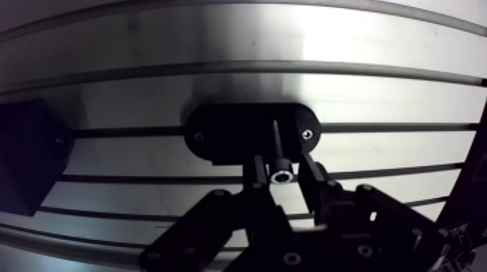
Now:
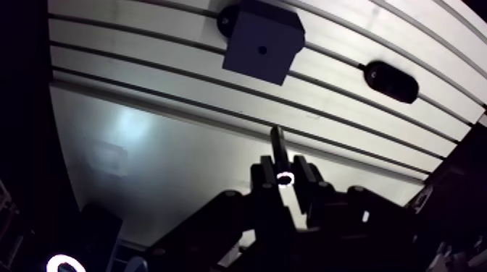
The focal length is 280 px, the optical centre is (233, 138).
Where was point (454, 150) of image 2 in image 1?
[459, 177]
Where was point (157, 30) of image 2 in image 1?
out of view
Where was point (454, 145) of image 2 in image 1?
[457, 172]
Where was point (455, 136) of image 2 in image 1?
[451, 159]
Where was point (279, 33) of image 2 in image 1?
out of view
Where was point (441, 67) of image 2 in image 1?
[351, 52]
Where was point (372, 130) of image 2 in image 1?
hidden
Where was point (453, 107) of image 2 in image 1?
[423, 115]
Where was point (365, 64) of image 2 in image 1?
[178, 122]
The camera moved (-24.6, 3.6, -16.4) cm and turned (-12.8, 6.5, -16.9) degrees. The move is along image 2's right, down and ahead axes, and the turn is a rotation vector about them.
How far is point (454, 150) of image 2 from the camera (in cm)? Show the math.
Match in image 1: (459, 177)
Lens distortion: too large to triangulate
Depth by eye: about 45.6 cm
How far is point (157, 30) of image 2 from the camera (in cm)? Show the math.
Match in image 1: out of view, so can't triangulate
Depth by eye: about 35.6 cm
